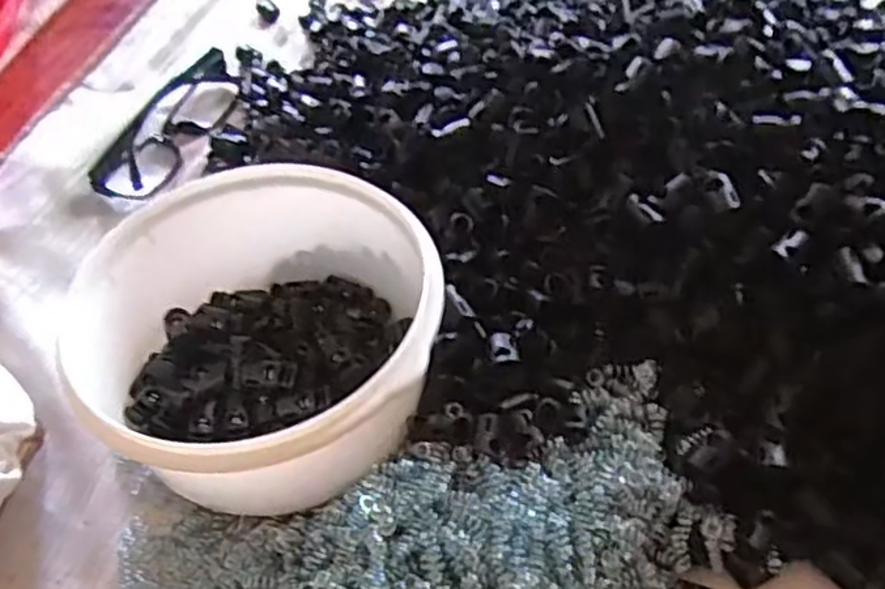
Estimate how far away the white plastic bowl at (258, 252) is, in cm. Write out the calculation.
Opposite edges: (57, 334), (438, 334)
True span ≈ 17.8 cm
Span in pixels = 438 - 57 = 381 px
Focal length ≈ 780 px
Distance from the camera = focal length * true span / span in pixels = 780 * 17.8 / 381 = 36.4 cm
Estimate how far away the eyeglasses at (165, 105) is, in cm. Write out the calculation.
Opposite edges: (224, 54), (97, 194)
True span ≈ 12.2 cm
Span in pixels = sqrt((224 - 97)^2 + (194 - 54)^2) = 189 px
Distance from the camera = focal length * true span / span in pixels = 780 * 12.2 / 189 = 50.3 cm
